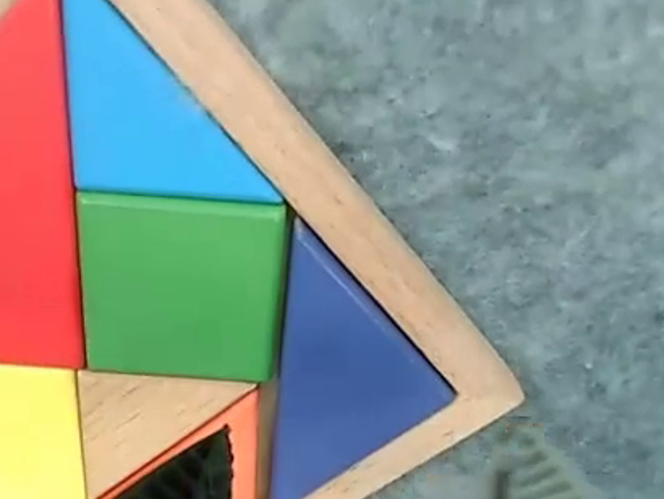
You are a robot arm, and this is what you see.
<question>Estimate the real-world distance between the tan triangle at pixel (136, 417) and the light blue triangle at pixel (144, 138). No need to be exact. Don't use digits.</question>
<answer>fifty-six millimetres</answer>
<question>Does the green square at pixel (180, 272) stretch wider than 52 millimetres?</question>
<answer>no</answer>
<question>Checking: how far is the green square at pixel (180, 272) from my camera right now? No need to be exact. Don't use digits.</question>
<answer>one hundred twenty-nine millimetres</answer>
